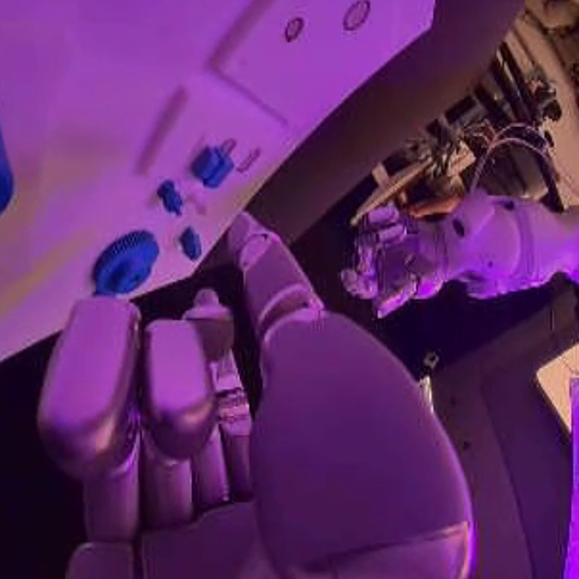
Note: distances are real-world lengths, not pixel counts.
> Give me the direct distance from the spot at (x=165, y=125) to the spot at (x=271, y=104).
7.8 centimetres or so.
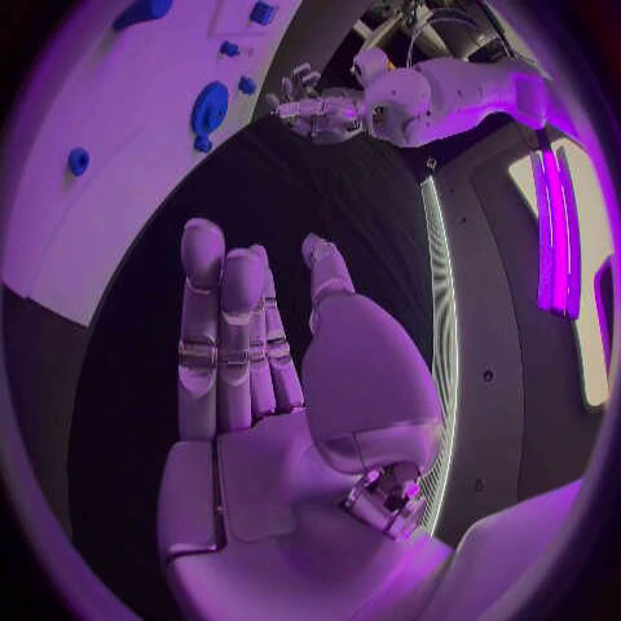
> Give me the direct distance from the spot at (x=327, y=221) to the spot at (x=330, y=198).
14.4 centimetres or so.
